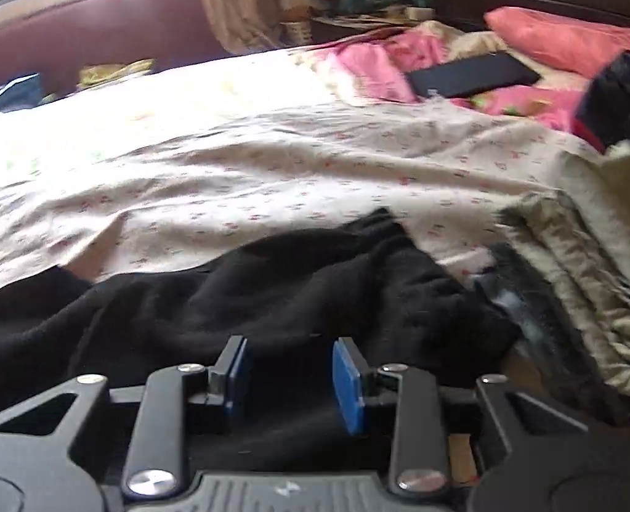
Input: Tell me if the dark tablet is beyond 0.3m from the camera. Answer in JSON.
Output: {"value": true}
